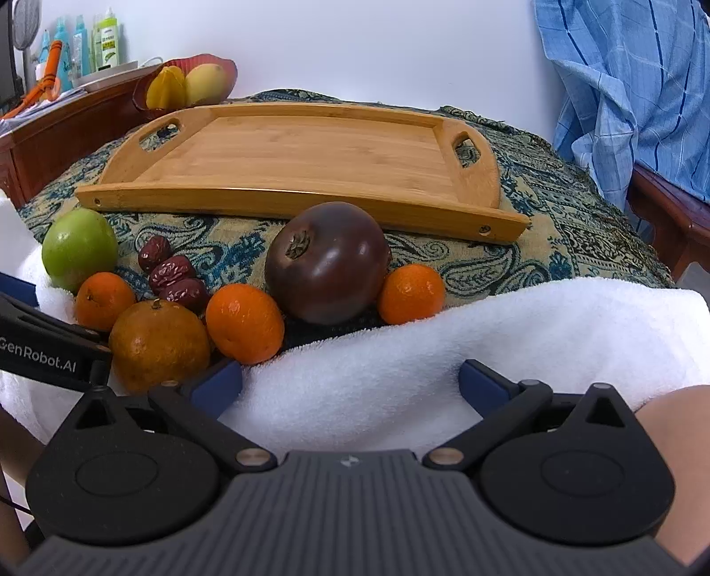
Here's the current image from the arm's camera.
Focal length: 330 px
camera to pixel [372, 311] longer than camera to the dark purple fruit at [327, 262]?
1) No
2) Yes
2
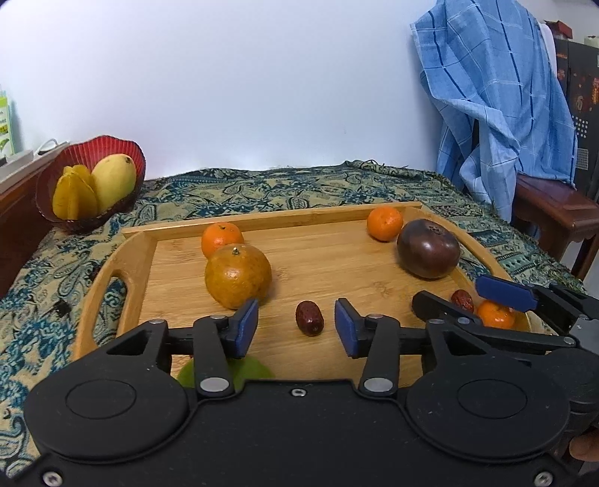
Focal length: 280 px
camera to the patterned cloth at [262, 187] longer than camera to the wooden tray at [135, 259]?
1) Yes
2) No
1
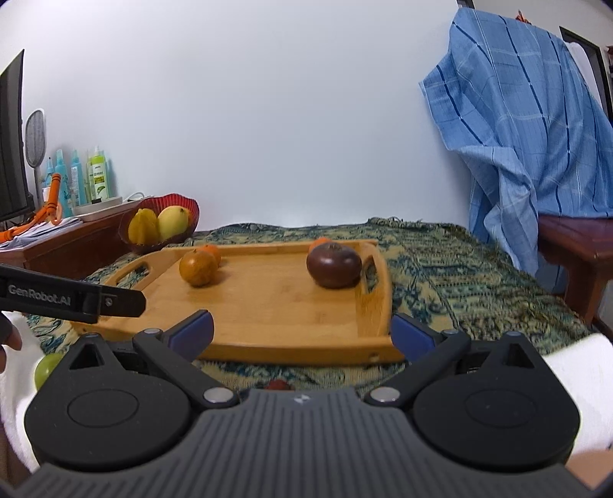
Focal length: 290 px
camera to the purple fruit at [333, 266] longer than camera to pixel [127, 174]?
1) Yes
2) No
2
